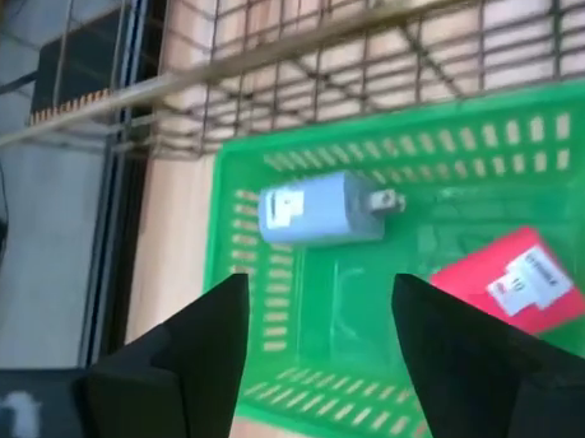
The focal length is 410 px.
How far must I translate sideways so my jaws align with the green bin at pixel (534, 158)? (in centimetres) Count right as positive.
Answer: 7.8
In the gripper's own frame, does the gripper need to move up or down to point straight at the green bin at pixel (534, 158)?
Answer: up
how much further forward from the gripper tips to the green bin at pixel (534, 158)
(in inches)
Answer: 2.0
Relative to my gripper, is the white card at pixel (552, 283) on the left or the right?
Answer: right
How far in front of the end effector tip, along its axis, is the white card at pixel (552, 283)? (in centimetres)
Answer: 2.0
